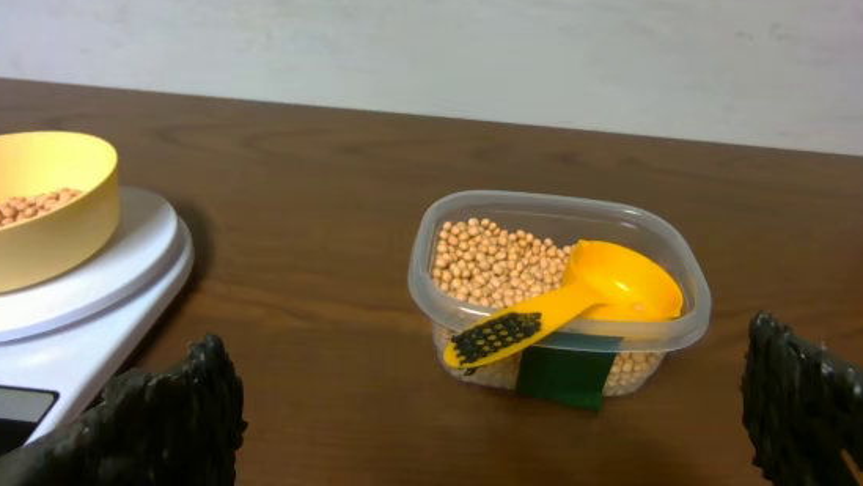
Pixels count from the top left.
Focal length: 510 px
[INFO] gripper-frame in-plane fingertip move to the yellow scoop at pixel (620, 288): right 8.1 centimetres, down 9.9 centimetres
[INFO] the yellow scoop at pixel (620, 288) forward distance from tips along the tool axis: 17.7 centimetres
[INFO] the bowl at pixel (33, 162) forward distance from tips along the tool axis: 22.8 centimetres
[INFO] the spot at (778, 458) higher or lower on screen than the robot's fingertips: lower
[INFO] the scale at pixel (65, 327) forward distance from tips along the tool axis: 14.5 centimetres
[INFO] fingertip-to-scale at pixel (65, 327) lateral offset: left 22.3 centimetres
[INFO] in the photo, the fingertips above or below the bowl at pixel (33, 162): below
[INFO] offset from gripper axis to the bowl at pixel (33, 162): left 28.4 centimetres, down 4.1 centimetres
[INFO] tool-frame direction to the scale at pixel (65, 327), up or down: down
